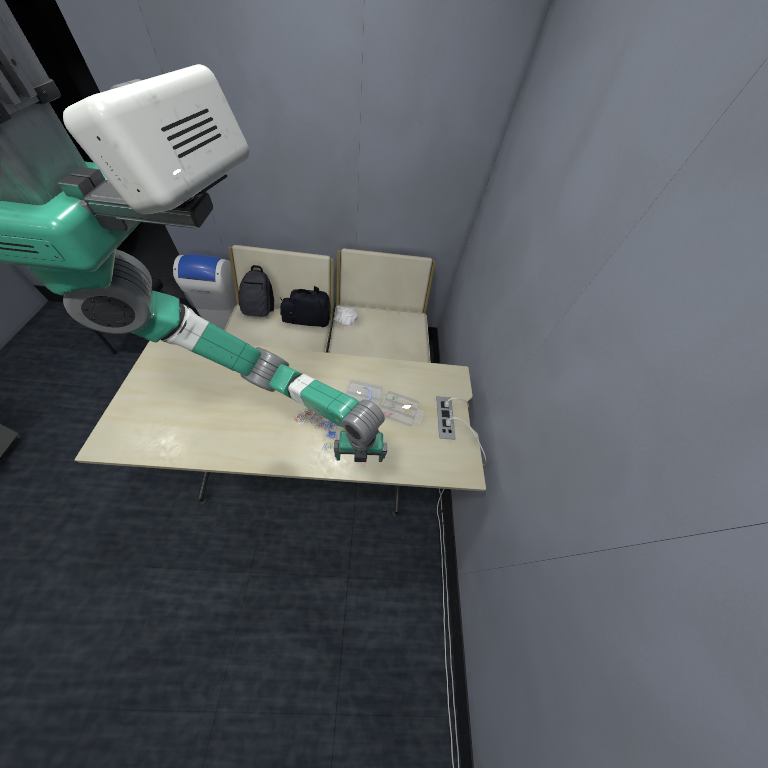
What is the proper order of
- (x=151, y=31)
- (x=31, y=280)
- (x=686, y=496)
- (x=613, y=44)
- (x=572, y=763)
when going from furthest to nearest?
(x=31, y=280), (x=151, y=31), (x=613, y=44), (x=572, y=763), (x=686, y=496)

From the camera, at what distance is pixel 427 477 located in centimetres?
118.8

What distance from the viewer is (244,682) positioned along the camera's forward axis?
1.352 m

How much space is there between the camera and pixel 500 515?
115.8 cm

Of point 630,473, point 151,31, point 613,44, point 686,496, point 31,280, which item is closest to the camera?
point 686,496

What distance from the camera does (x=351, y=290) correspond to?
6.701ft

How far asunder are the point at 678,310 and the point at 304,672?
1885mm

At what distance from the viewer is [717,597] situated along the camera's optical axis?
46.1cm

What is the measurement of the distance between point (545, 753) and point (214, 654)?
1352 mm

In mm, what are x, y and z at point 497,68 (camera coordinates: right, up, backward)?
(471, 1310, -1278)

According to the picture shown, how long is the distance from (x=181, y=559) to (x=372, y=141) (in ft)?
7.557

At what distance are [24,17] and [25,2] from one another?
0.094 m

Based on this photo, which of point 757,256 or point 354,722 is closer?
point 757,256

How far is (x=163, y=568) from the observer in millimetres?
1550

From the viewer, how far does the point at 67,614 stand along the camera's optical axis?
1416mm

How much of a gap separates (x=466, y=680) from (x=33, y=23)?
4575 mm

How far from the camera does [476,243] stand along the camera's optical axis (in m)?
1.730

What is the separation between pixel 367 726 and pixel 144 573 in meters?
1.254

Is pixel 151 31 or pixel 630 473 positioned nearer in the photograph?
pixel 630 473

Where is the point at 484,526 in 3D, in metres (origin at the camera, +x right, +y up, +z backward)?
(0.420, -0.596, -1.288)

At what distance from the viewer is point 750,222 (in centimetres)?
46.3

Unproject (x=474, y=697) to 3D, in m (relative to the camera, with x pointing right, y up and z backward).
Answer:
(0.363, -1.257, -1.235)

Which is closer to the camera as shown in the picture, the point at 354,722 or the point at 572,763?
the point at 572,763
